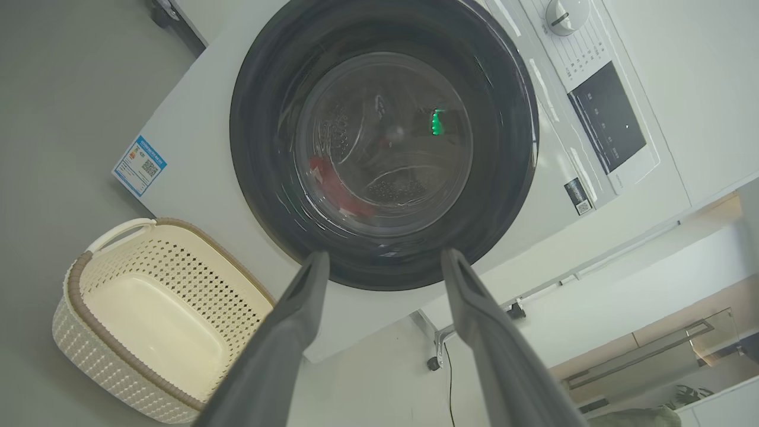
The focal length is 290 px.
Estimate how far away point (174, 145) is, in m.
0.437
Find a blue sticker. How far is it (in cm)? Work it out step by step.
Position in the image: (138, 169)
Edges: (125, 154), (155, 178)
Span in the image = sqrt((155 - 125)^2 + (178 - 154)^2) = 38 px
True span ≈ 5.8 cm
Depth = focal length * true span / span in the image = 290 * 5.8 / 38 = 44.3 cm
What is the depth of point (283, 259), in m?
0.514
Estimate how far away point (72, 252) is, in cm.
37.4
